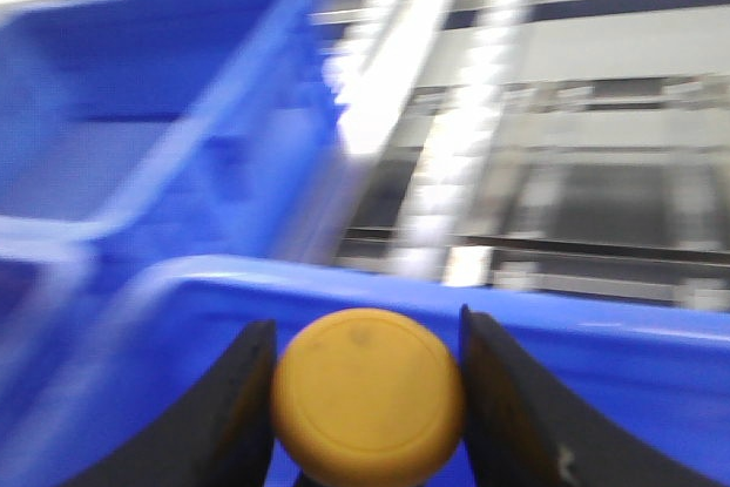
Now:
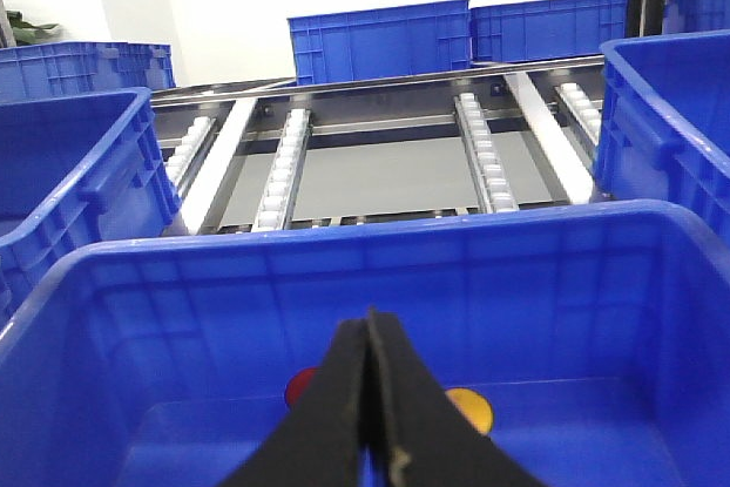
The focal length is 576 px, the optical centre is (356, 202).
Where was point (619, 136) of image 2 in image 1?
out of view
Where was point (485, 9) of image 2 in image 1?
out of view
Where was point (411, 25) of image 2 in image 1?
out of view
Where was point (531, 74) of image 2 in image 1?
out of view
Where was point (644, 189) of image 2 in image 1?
out of view
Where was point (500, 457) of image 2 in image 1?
on the gripper
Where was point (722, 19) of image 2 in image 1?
out of view
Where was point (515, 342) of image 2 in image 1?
out of view
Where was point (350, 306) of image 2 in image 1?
hidden
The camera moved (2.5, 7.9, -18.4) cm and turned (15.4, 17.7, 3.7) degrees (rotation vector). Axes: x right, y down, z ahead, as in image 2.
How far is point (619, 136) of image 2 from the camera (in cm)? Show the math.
Match in image 1: out of view, so can't triangulate
Depth: about 62.2 cm
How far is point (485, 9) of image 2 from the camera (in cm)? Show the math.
Match in image 1: out of view, so can't triangulate
Depth: about 173.7 cm
